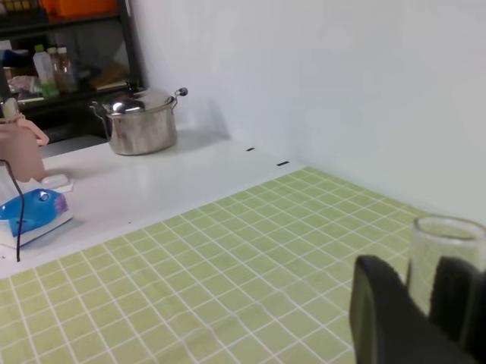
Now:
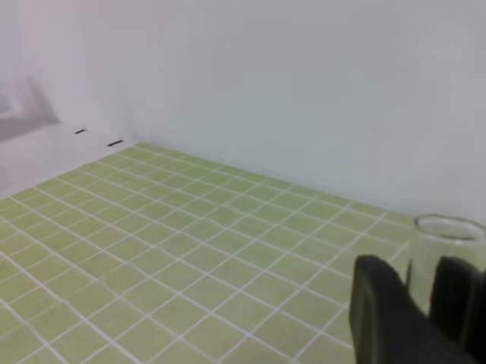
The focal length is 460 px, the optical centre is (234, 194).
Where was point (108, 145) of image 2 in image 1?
[277, 164]
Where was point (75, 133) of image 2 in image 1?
[246, 150]
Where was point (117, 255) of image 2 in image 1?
[311, 263]
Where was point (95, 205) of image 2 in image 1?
[283, 218]
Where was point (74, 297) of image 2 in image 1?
[287, 289]
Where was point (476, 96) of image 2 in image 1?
out of view
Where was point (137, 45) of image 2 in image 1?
[321, 90]
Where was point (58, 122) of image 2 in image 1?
[229, 138]
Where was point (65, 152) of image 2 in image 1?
[244, 167]
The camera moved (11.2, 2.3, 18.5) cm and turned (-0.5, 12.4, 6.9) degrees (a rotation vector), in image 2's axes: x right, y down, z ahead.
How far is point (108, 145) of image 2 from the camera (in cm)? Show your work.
Same point in image 1: (277, 164)
Lens distortion: small
With the camera's turn undone = (277, 164) rotated by (0.5, -12.4, -6.9) degrees = (173, 161)
Shift in x = 173 - 108 = 65 px
Pixels from centre = 173 - 234 = -61 px
Depth = (focal length · move right - pixels from centre · move ahead) / shift = (460 · 11.2 - (-61) · 18.5) / 65 = (5152 - (-1128.5)) / 65 = 6280.5 / 65 = 96.6 cm
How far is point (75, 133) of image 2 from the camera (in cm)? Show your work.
Same point in image 1: (246, 150)
Lens distortion: small
With the camera's turn undone = (246, 150) rotated by (0.5, -12.4, -6.9) degrees = (140, 150)
Shift in x = 140 - 75 = 65 px
Pixels from centre = 140 - 234 = -94 px
Depth = (focal length · move right - pixels from centre · move ahead) / shift = (460 · 11.2 - (-94) · 18.5) / 65 = (5152 - (-1739)) / 65 = 6891 / 65 = 106.0 cm
